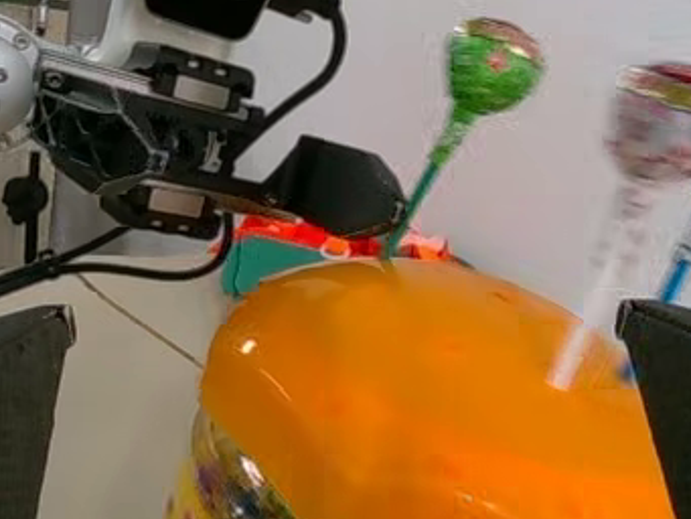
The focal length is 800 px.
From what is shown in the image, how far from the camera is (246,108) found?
272mm

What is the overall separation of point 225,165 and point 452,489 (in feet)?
0.466

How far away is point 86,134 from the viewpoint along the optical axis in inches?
10.31

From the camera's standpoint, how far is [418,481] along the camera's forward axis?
0.548 feet

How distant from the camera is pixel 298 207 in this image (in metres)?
0.282

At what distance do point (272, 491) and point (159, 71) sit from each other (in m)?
0.140

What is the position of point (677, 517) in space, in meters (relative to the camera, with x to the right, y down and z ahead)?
(0.038, 0.030, 0.091)

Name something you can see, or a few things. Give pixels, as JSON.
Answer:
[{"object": "white stick", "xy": [663, 122]}]

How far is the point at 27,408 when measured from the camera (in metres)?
0.085

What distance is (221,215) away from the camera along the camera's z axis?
27.7 cm

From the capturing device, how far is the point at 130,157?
259 millimetres

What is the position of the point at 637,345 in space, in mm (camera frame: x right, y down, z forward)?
(38, 11, 104)

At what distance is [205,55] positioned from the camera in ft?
0.877
